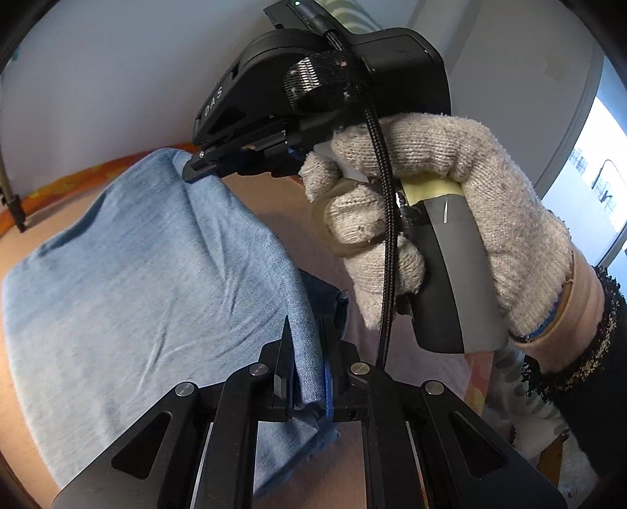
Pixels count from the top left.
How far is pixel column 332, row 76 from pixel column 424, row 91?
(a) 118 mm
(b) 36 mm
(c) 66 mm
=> b
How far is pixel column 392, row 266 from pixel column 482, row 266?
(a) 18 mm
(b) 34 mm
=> b
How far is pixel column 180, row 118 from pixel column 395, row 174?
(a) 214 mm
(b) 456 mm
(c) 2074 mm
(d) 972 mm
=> b
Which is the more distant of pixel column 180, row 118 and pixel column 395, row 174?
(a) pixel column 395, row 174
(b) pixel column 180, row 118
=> b
